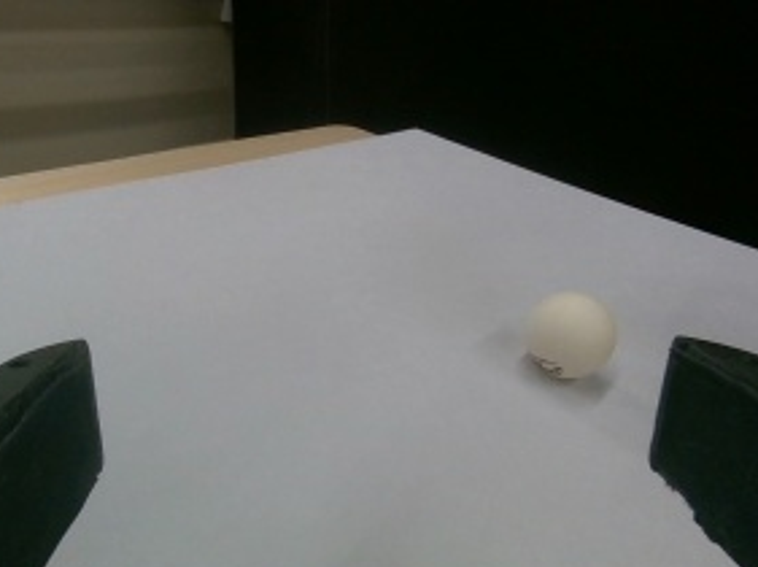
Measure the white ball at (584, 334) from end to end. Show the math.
True span ≈ 3.8 cm
Endpoints: (527, 334), (616, 334)
Apparent span = 616 - 527 = 89 px
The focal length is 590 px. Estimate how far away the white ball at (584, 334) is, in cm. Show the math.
Depth = focal length * true span / apparent span = 590 * 3.8 / 89 = 25.2 cm
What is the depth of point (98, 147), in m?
1.543
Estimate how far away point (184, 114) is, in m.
1.664
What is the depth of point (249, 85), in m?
1.368
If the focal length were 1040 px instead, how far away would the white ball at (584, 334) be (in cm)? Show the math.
Depth = focal length * true span / apparent span = 1040 * 3.8 / 89 = 44.4 cm
